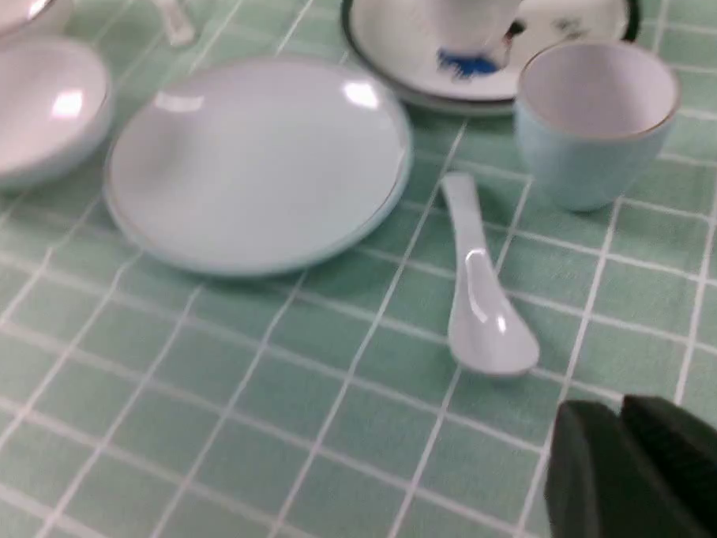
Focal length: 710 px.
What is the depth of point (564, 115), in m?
0.376
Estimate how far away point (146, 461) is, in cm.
34.0
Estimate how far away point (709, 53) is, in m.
0.452
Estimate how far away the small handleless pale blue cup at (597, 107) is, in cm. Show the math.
True span ≈ 8.4 cm
Edge pixels: (597, 42), (597, 208)
Apparent span = 208 − 42 = 166 px
Depth = focal length × true span / apparent span = 710 × 8.4 / 166 = 35.9 cm
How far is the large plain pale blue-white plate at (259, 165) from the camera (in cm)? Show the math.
True span ≈ 18.0 cm
Edge pixels: (106, 173), (411, 160)
Apparent span = √((411 − 106)² + (173 − 160)²) = 305 px
Depth = focal length × true span / apparent span = 710 × 18.0 / 305 = 41.9 cm
